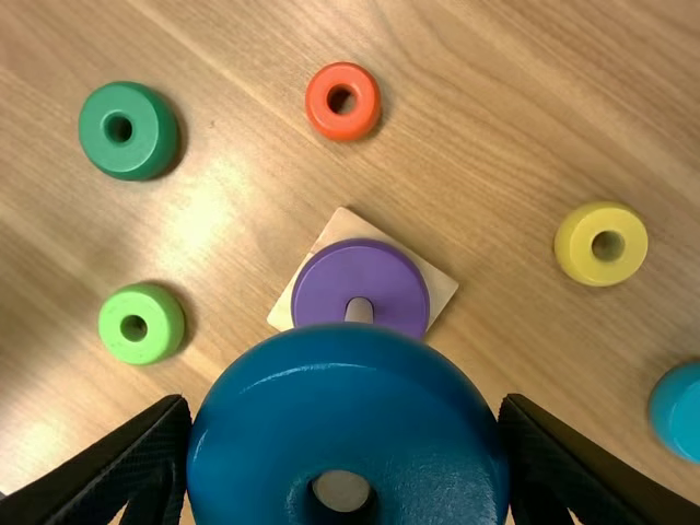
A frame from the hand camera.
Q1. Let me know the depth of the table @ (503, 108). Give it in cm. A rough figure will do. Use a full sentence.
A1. From the lens, the table @ (503, 108) is about 25 cm away.

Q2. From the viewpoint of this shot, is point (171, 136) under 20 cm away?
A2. no

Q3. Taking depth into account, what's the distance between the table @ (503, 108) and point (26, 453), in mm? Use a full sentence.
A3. The 3D distance between the table @ (503, 108) and point (26, 453) comes to 404 mm.

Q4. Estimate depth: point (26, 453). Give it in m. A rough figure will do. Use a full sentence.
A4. In this image, the depth of point (26, 453) is roughly 0.31 m.

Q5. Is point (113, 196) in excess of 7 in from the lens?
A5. yes

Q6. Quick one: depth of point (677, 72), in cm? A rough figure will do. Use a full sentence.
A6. Seen from the camera, point (677, 72) lies at a depth of 24 cm.

